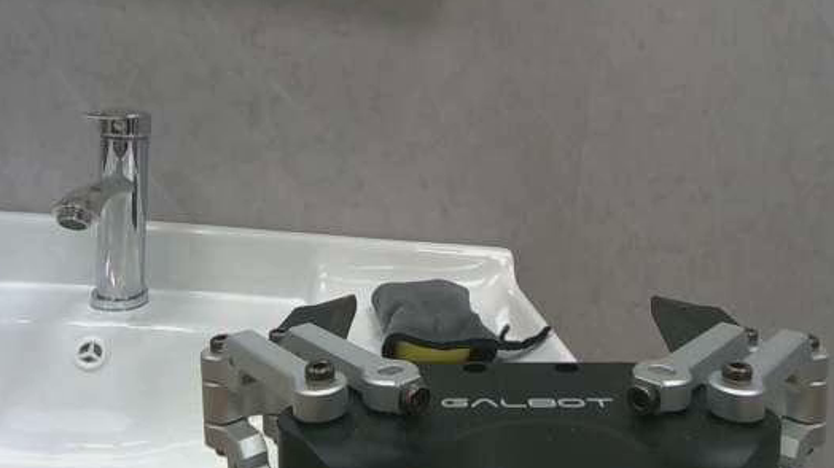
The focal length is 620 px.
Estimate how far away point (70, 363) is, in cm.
55.1
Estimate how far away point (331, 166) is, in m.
0.71
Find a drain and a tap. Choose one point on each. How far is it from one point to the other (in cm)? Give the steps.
Drain: pixel (91, 352), depth ~ 55.5 cm
Tap: pixel (120, 271), depth ~ 59.8 cm
Gap in the image plane ~ 6.6 cm
Depth gap = 59.8 - 55.5 = 4.3 cm
Total distance = sqrt(gap in the image plane**2 + depth gap**2) = sqrt(6.6**2 + 4.3**2) = 7.9 cm
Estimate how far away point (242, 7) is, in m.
0.67
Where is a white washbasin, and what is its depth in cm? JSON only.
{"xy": [88, 416], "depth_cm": 54.7}
